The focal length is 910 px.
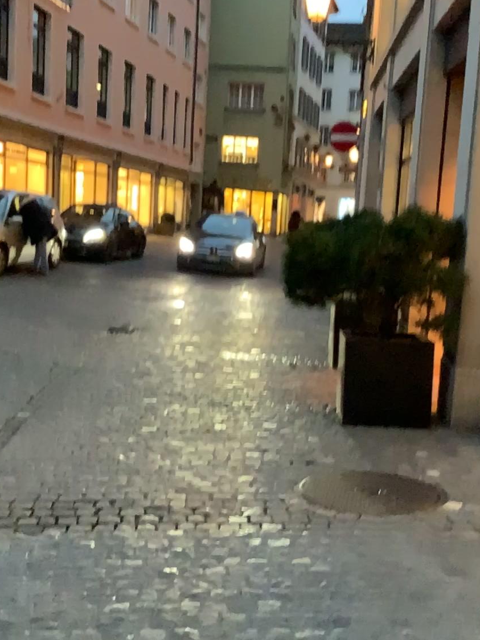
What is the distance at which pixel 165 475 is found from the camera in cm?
462

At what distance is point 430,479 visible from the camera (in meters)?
4.64

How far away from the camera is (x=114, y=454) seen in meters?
4.96

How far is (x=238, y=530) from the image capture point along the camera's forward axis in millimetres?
3851

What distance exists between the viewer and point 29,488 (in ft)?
14.3

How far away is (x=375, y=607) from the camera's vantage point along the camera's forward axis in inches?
122

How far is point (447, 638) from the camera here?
113 inches

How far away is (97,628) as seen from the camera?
289 cm

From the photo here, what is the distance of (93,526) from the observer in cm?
386
